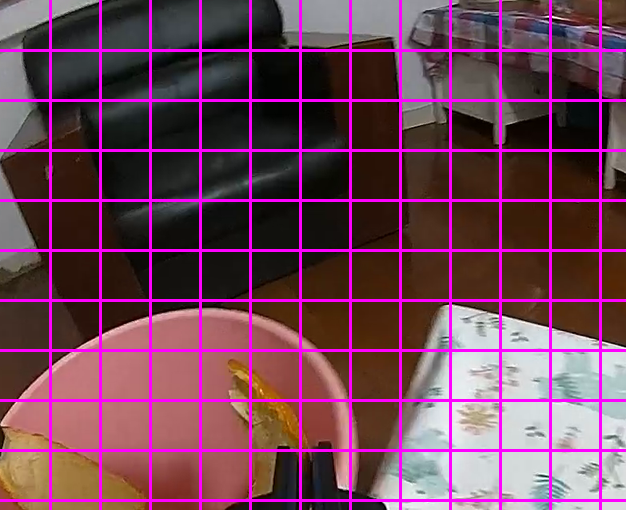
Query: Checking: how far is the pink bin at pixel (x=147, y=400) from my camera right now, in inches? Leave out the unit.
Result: 12.9
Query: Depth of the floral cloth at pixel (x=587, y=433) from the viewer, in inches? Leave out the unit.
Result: 9.0
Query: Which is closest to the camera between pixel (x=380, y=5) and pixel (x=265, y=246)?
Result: pixel (x=265, y=246)
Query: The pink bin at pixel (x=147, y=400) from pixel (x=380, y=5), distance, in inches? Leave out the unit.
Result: 73.8
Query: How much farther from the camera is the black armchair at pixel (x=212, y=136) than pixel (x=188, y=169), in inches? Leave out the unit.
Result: 6.5
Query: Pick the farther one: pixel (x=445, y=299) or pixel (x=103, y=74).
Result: pixel (x=103, y=74)
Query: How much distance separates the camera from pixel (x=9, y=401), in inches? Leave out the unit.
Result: 41.0
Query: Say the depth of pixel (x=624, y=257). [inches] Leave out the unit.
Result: 45.1
